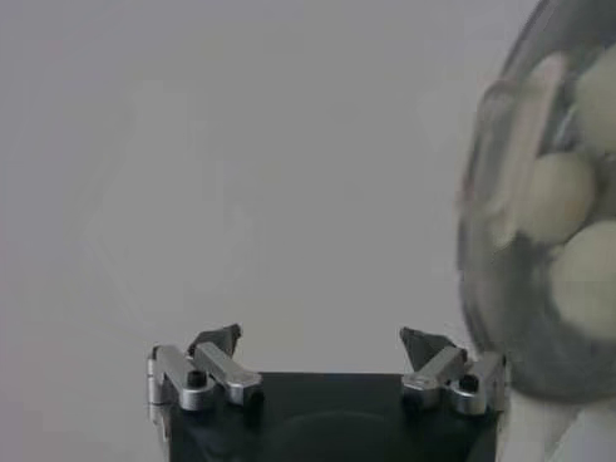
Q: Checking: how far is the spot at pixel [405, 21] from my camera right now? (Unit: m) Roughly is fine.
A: 0.53
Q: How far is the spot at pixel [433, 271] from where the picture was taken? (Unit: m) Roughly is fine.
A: 0.59
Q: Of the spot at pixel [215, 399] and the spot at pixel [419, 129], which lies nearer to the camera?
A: spot at pixel [215, 399]
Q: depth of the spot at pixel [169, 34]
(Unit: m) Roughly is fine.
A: 0.54
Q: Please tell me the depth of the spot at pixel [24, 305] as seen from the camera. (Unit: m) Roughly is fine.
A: 0.61
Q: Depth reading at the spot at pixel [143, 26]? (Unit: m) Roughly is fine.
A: 0.54
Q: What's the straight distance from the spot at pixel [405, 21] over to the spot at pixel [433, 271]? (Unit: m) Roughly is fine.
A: 0.34
